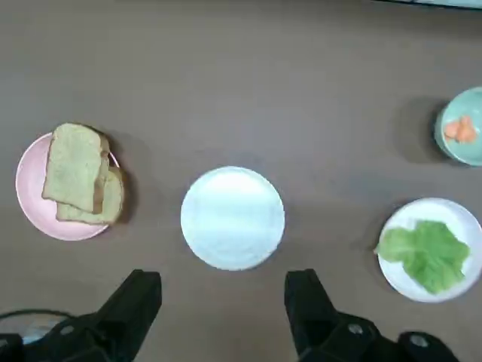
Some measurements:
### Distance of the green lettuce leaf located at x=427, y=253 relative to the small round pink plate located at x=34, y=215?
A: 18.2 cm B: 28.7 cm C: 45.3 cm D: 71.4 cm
D

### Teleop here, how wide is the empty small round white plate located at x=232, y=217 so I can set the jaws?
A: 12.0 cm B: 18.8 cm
B

